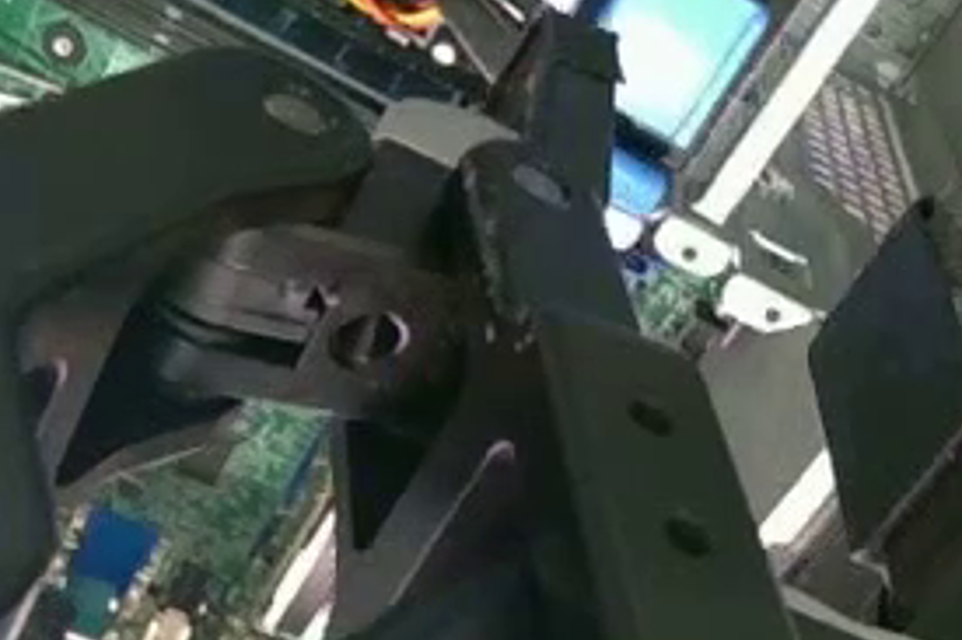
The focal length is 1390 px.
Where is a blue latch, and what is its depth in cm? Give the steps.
Position in the image: (673, 43)
Opposite edges: (605, 7), (729, 85)
Size in pixels = sqrt((729 - 605)**2 + (85 - 7)**2) = 146 px
True size ~ 2.3 cm
Distance = focal length * true size / size in pixels = 1390 * 2.3 / 146 = 21.9 cm
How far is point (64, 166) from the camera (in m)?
0.091
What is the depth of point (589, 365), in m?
0.092
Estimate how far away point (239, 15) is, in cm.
33.6
